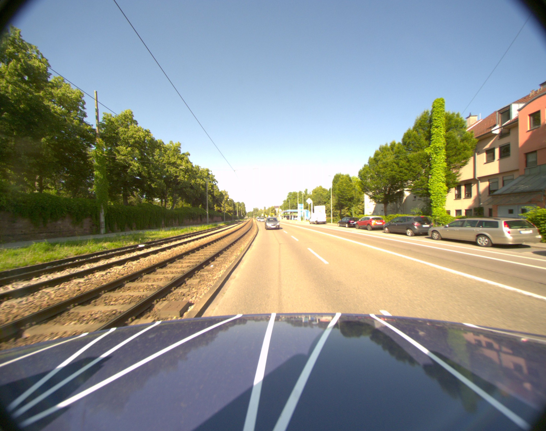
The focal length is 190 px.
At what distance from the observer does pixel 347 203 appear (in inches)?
1369

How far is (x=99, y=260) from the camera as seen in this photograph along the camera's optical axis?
754cm

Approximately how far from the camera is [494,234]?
30.7ft

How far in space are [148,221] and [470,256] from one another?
27.8 m

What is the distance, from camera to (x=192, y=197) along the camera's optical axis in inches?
1557

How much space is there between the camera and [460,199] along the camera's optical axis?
20.7 m

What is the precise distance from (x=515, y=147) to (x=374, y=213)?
2228 centimetres

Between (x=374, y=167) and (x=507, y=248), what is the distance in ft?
56.5

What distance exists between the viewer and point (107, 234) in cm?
1707

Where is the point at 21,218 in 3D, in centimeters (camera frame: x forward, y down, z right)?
(1181, 8, -1554)

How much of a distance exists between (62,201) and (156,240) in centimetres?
793

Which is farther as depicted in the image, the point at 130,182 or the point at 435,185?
the point at 130,182

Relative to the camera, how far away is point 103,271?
237 inches

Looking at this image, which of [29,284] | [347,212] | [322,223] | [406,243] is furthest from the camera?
[347,212]

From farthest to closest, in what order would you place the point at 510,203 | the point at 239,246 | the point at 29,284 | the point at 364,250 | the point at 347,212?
1. the point at 347,212
2. the point at 510,203
3. the point at 239,246
4. the point at 364,250
5. the point at 29,284

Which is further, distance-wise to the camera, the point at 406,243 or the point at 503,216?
the point at 503,216

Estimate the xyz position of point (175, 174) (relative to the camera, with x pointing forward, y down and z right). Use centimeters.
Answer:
(3455, -778, -1783)

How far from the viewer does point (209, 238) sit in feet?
50.6

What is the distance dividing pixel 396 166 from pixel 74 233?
29.0 meters

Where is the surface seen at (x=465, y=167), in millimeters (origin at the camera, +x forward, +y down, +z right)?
(19746, -5128, 19654)

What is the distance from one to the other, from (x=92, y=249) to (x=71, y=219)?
908 cm

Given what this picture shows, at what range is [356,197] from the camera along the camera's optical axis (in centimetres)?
3460

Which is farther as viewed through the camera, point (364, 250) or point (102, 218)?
point (102, 218)
